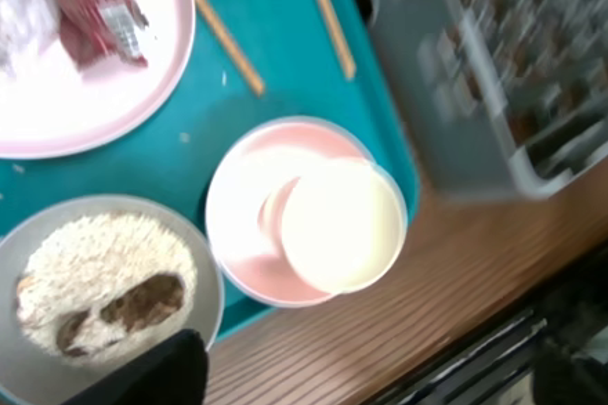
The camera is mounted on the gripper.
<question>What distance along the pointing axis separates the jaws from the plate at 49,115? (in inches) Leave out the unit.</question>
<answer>7.3</answer>
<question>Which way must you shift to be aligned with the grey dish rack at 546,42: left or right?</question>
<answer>right</answer>
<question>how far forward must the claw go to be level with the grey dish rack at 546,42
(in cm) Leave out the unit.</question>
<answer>37.2</answer>
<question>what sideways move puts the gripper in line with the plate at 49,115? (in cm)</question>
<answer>left 19.0</answer>
